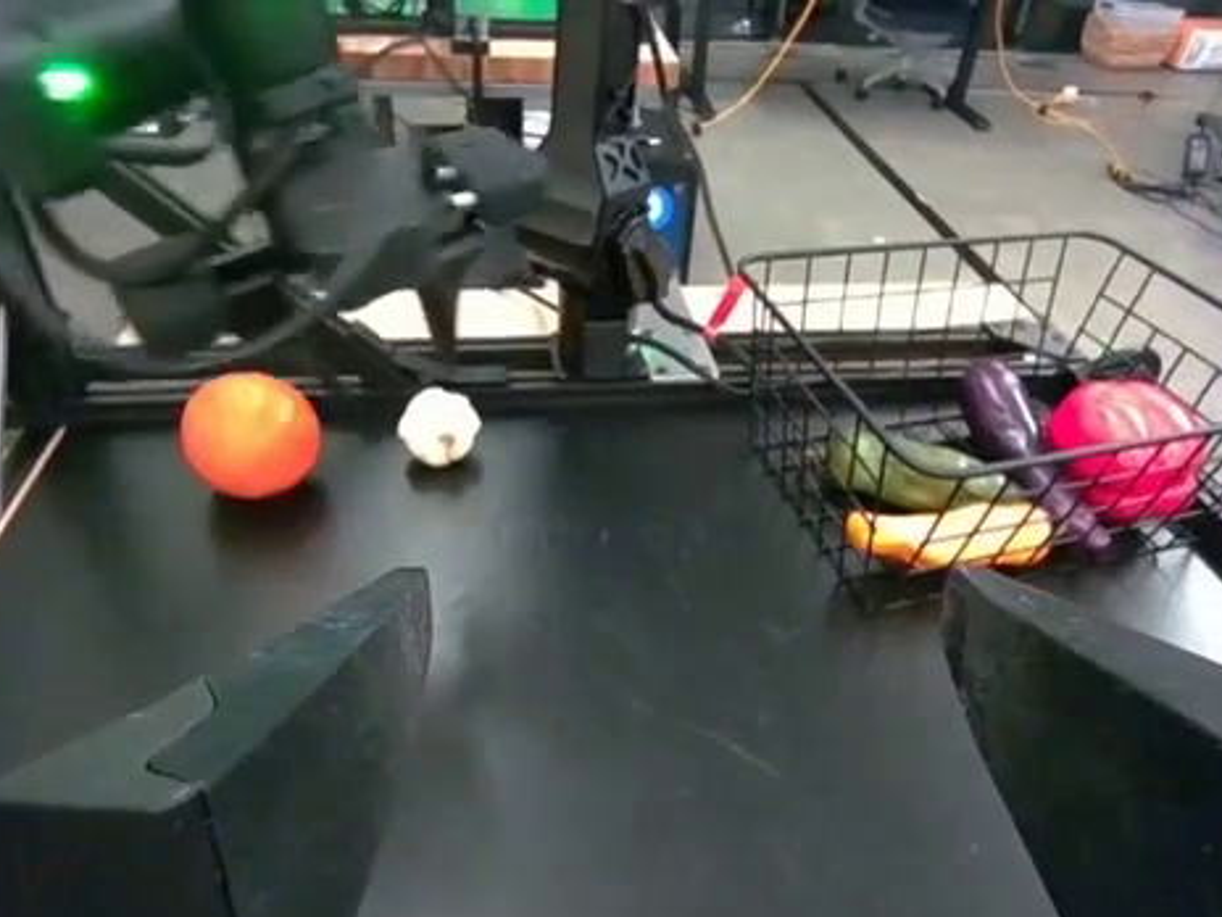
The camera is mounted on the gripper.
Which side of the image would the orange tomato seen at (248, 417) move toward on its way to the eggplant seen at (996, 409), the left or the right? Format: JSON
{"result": "right"}
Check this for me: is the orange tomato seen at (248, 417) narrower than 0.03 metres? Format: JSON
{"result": false}
